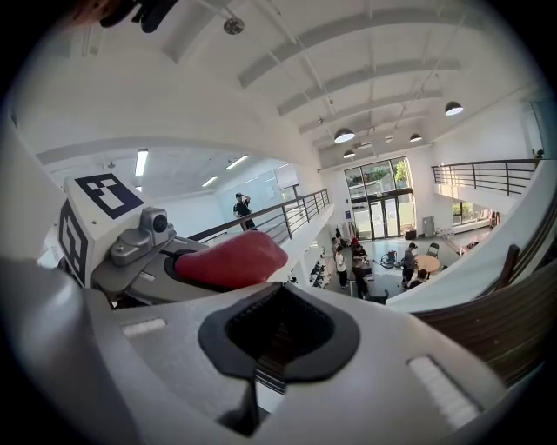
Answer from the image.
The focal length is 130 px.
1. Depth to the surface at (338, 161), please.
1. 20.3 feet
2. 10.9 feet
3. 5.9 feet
1. 20.3 feet
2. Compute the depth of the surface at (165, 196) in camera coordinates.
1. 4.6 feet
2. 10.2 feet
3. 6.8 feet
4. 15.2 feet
4. 15.2 feet
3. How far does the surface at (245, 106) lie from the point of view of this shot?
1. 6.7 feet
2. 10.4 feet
1. 6.7 feet
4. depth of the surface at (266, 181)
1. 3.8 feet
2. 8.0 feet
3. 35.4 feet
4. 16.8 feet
4. 16.8 feet
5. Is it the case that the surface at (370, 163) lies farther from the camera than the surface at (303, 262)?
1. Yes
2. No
1. Yes
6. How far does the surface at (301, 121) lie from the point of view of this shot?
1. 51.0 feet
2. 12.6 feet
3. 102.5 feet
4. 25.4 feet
2. 12.6 feet
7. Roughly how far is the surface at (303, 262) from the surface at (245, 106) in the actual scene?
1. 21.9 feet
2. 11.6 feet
2. 11.6 feet
